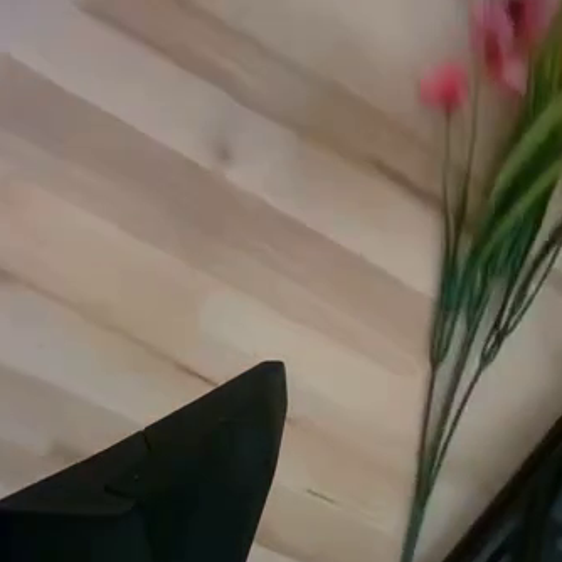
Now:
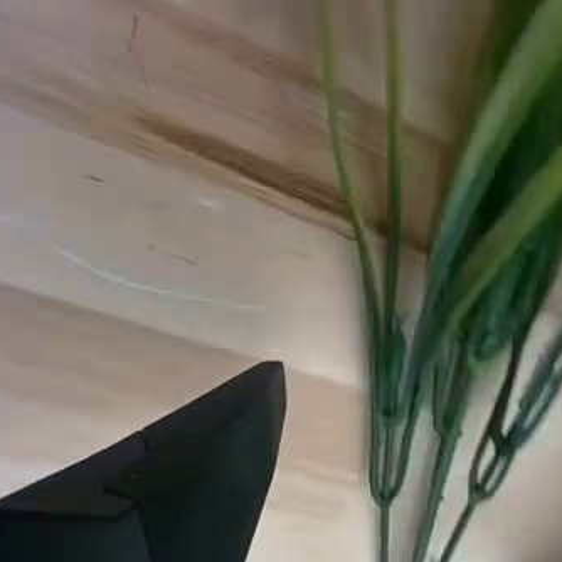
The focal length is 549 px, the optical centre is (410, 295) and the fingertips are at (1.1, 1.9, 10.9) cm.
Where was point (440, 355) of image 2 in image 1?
[475, 278]
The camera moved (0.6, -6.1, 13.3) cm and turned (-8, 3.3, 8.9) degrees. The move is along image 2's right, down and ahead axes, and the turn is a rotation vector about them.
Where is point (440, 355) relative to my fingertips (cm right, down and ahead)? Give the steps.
In image 1: (475, 278)
Lens distortion: small
Corrected for the turn = (475, 278) rotated by (8, -3.3, -8.9) degrees = (435, 193)
Disparity in y = 193 - 355 = -162 px
Pixels from centre = 193 - 295 = -102 px
Depth = (focal length · move down - pixels from centre · move ahead) / disparity = (549 · (-6.1) - (-102) · 13.3) / (-162) = (-3348.9 - (-1356.6)) / (-162) = -1992.3 / (-162) = 12.3 cm
Right of the camera = (x - centre x) · depth / focal length = (440 - 410) · 12.3 / 549 = 0.7 cm
Down from the camera = (y - centre y) · depth / focal length = (355 - 295) · 12.3 / 549 = 1.3 cm
From the fingertips = (right, down, depth) - fingertips = (0.7, 1.3, 12.3) - (1.1, 1.9, 10.9) = (-0.4, -0.6, 1.4) cm
Between the fingers? maybe
